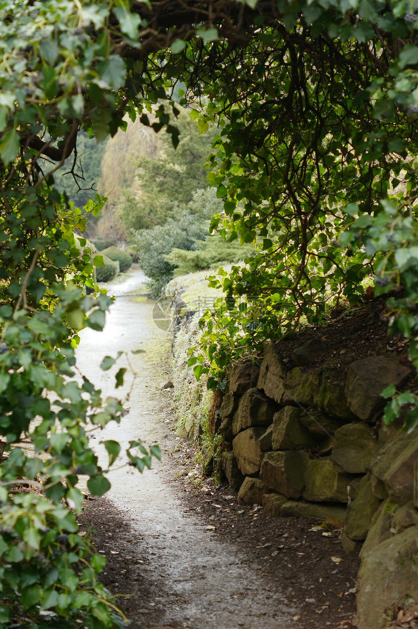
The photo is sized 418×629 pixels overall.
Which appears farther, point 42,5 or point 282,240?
point 282,240

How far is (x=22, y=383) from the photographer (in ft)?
5.21

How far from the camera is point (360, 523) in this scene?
2688mm

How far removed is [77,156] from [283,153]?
1.72 m

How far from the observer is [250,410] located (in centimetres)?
430

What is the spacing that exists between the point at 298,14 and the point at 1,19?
1.54 meters

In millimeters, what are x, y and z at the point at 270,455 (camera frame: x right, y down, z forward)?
(496, 1131, 3795)

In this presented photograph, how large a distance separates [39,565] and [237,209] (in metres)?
10.2

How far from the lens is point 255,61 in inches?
165

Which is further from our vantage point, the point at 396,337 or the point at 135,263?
the point at 135,263

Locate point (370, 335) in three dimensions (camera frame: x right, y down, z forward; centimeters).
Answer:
(117, 15, 345)

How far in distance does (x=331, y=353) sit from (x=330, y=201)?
121 cm

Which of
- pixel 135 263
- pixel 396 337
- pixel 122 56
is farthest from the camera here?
pixel 135 263

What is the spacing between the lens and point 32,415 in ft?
5.42

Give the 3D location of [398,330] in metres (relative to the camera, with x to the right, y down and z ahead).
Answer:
(0.71, 0.06, 1.78)

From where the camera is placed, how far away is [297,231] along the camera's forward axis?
13.3 feet

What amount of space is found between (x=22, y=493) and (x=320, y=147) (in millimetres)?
3346

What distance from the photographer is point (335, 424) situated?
3385 mm

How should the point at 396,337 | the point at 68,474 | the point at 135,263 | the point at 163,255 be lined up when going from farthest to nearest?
the point at 135,263, the point at 163,255, the point at 396,337, the point at 68,474

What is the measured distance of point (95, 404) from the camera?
1.67 meters

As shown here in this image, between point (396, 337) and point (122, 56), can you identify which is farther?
point (396, 337)

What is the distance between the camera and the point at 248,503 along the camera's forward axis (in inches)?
164

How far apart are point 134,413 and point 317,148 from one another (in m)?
5.66
